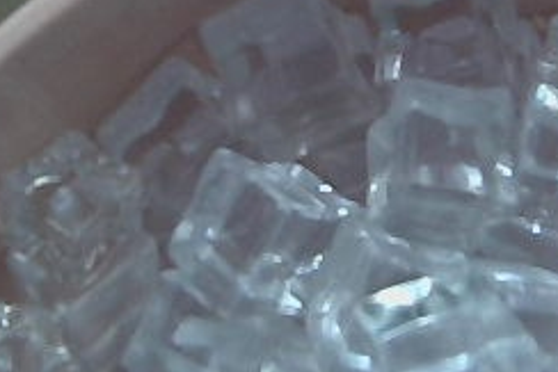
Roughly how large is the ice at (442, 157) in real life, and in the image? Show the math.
Real span: about 2.7 cm
Opposite edges: (442, 85), (442, 245)
Span in pixels = 245 - 85 = 160 px
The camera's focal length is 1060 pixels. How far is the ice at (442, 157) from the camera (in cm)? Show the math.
Distance = focal length * real span / span in pixels = 1060 * 2.7 / 160 = 17.9 cm
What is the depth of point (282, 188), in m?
0.180
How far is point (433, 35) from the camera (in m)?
0.187
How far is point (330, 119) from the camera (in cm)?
18.6
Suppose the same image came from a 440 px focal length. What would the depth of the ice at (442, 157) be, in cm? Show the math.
Distance = focal length * real span / span in pixels = 440 * 2.7 / 160 = 7.4 cm
